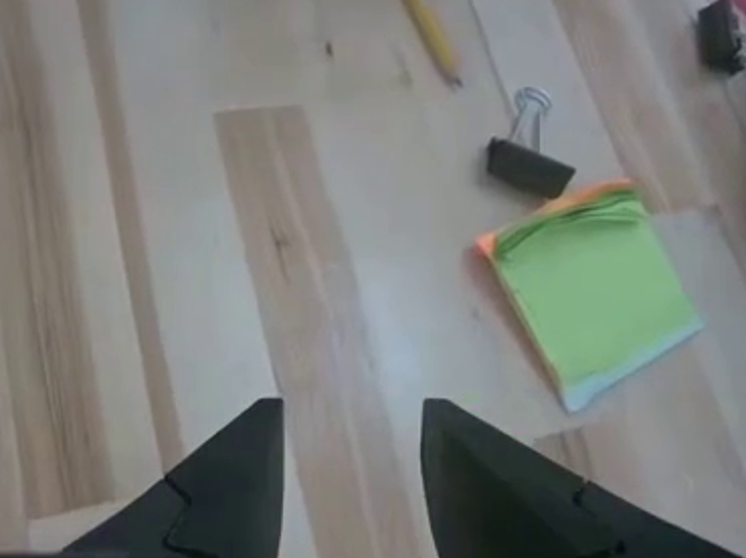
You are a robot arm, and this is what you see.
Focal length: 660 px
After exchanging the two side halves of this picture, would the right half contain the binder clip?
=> no
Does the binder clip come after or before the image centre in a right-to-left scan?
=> before
